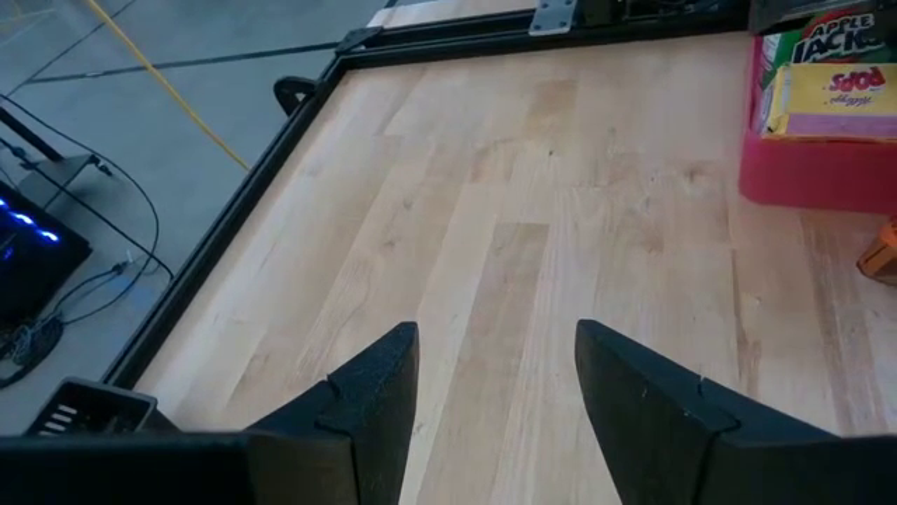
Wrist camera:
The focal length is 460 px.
the orange-and-dark packet from gripper fingertips (meters): 0.321
fingertip move to the pink tray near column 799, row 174 (L/R, U/D, F/B) (meters): right by 0.234, then up by 0.002, then forward by 0.221
